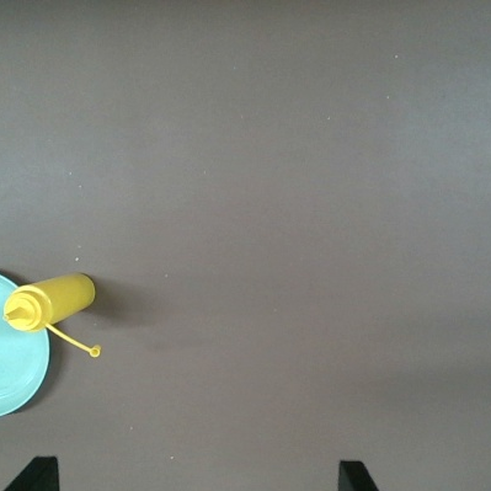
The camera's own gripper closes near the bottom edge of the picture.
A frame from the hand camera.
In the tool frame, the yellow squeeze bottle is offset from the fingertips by 18.1 cm to the left, 1.5 cm up and 30.8 cm forward.
